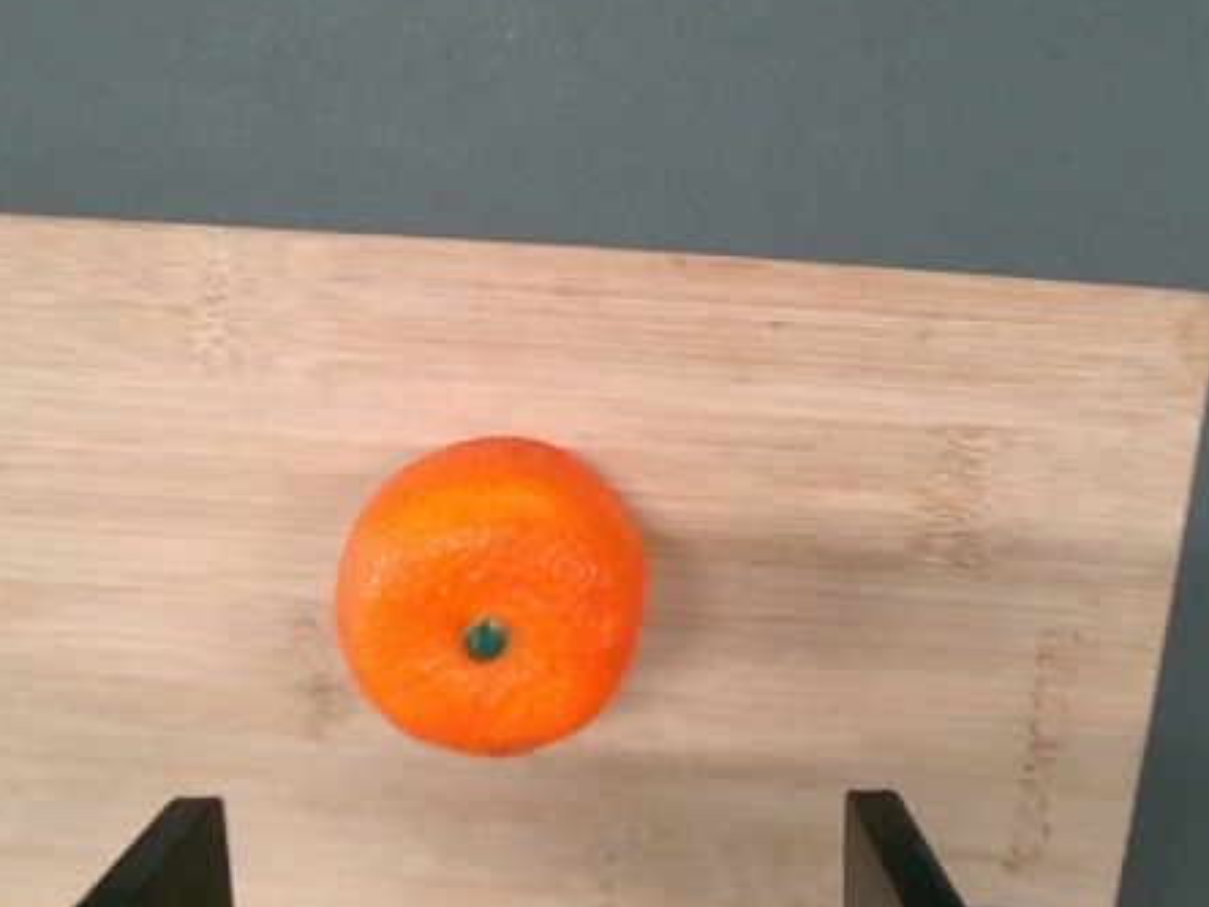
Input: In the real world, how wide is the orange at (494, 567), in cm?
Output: Something like 6.3 cm.
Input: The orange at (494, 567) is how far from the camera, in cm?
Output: It's 20.7 cm away.
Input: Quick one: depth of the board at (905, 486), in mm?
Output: About 256 mm from the camera.
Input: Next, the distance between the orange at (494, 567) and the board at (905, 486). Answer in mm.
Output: Estimated: 107 mm.
